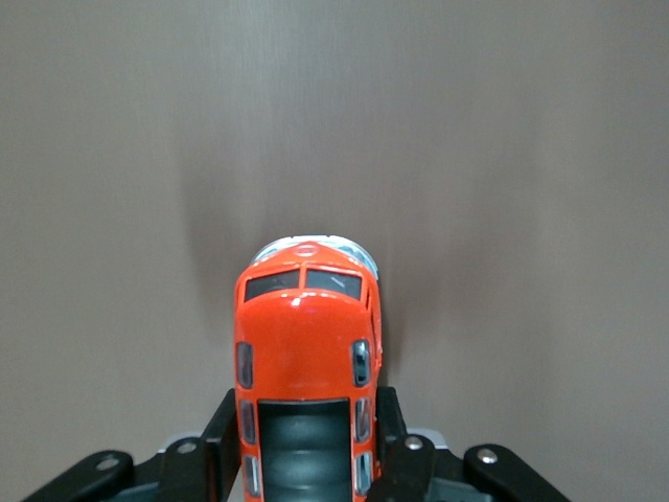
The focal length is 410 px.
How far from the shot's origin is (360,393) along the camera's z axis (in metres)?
0.121

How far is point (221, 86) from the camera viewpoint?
155 mm

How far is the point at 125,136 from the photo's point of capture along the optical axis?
15.7 centimetres

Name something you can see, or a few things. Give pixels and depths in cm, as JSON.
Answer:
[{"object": "glossy orange-red bus", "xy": [305, 361], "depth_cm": 11.8}]

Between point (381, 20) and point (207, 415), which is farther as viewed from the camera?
point (207, 415)

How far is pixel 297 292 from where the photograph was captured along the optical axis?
4.68 inches

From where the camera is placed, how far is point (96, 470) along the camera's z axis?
103 mm

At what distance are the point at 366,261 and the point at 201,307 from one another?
71 millimetres

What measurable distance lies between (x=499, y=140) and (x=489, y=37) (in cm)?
3.9

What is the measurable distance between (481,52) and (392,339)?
0.117 m

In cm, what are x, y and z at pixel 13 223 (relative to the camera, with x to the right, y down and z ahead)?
(-13.1, -1.3, 16.2)

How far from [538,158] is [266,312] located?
0.121 meters

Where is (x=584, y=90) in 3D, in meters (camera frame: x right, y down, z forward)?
(0.095, -0.064, 0.155)

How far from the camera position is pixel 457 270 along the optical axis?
0.165 metres

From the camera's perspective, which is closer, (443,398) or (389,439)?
(389,439)

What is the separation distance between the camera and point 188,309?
167mm

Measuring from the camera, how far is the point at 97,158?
6.25 inches
